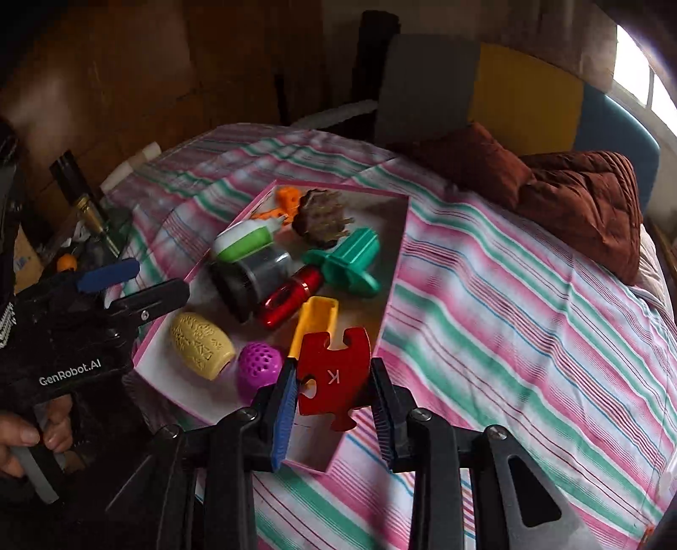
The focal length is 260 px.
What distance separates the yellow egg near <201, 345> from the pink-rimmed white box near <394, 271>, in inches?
My estimate is 6.8 in.
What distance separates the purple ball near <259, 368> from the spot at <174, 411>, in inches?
My estimate is 4.1 in.
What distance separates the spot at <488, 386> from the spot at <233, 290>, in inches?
My estimate is 9.1 in.
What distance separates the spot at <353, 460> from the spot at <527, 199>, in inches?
My estimate is 16.2 in.
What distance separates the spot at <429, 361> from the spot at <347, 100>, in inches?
My estimate is 57.3 in.
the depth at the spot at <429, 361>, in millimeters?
199 mm or so.
